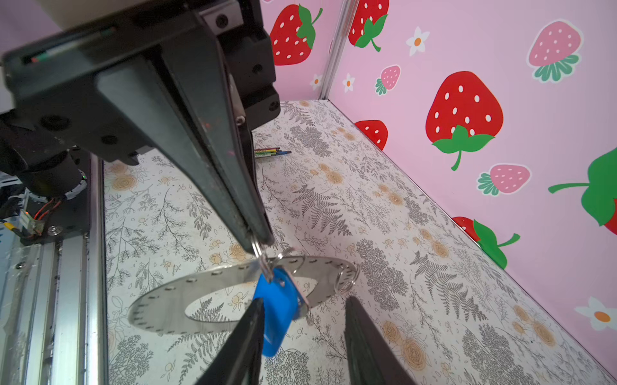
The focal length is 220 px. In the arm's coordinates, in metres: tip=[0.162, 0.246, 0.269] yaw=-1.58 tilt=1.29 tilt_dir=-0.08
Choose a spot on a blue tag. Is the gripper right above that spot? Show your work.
Blue tag: pixel (279, 293)
Spot straight below the gripper: (302, 310)
Offset right in the picture ≈ -0.011 m
Offset up in the picture ≈ 0.005 m
Picture right, in the arm's axes = (cos(yaw), sin(yaw)) = (cos(-1.58), sin(-1.58)) = (-0.009, -1.000)
Picture up, in the arm's axes = (-sin(yaw), cos(yaw)) = (1.000, -0.009)
Move = offset right × picture right + offset up × picture up = -0.011 × (-0.009, -1.000) + 0.005 × (1.000, -0.009) = (0.005, 0.011) m
Target = tip + move = (0.162, 0.246) + (0.005, 0.011) = (0.167, 0.257) m
Distance to move = √(0.005² + 0.011²) = 0.012 m
Lined up (within 0.02 m)? 0.012 < 0.02, so yes
